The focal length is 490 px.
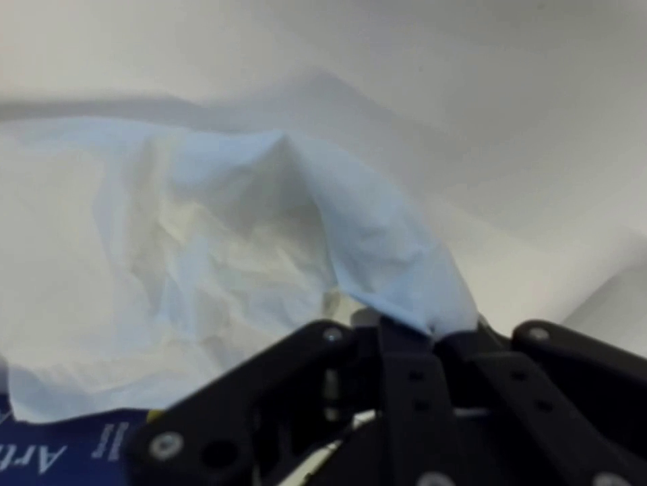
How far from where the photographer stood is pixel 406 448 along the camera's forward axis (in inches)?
2.99

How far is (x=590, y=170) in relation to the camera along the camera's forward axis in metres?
0.158

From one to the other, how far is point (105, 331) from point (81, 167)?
6.4cm

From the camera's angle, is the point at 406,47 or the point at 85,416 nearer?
the point at 406,47

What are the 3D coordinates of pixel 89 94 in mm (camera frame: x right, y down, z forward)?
(-63, -40, 132)

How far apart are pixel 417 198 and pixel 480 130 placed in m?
0.027

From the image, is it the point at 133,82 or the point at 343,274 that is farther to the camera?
the point at 343,274

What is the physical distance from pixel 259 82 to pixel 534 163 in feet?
0.286

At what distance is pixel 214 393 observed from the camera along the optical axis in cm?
9.8

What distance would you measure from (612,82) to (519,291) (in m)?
0.077

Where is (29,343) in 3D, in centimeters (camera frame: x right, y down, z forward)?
(-10.8, 3.7, 17.8)

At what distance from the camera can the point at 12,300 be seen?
0.169m

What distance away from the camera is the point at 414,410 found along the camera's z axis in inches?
3.45

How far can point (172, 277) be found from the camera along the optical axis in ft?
0.539

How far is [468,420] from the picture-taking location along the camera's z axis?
9.5cm

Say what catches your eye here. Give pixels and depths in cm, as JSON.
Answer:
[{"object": "white tissue", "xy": [211, 249], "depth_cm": 15.9}]

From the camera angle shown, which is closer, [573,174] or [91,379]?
[573,174]

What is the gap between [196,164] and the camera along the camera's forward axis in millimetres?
144
